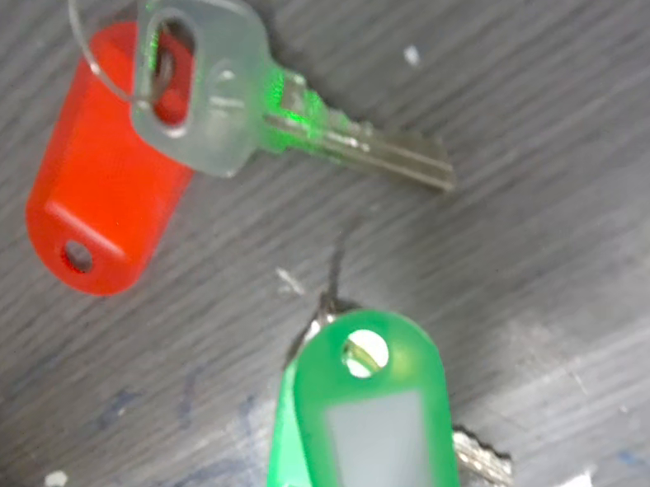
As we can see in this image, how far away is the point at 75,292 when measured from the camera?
11.9 cm

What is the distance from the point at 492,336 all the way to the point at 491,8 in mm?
52

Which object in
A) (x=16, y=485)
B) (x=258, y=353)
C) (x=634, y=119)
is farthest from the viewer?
(x=16, y=485)

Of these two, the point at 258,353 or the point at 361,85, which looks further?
the point at 258,353

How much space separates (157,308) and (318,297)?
33 millimetres

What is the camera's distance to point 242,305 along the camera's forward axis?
111 mm

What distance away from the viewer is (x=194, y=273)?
11.1 cm

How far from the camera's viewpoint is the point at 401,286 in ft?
0.33

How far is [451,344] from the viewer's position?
4.07 inches

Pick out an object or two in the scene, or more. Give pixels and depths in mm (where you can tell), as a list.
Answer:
- silver key [209, 89]: 96 mm
- red tag [104, 174]: 105 mm
- green tag [387, 473]

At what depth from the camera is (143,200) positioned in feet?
0.35

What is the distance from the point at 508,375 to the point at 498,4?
0.06 metres

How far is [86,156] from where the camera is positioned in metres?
0.10

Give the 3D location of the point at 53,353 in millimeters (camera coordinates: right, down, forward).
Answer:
(-56, 23, 126)

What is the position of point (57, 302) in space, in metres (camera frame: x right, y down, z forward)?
(-0.052, 0.012, 0.121)

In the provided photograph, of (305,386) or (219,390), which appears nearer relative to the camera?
(305,386)

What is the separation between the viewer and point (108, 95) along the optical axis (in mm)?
101
